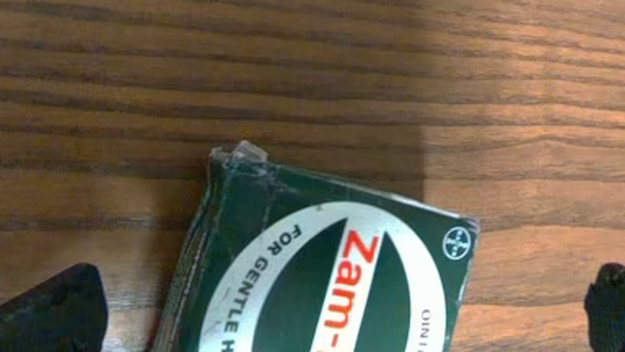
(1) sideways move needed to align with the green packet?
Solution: 4 millimetres to the left.
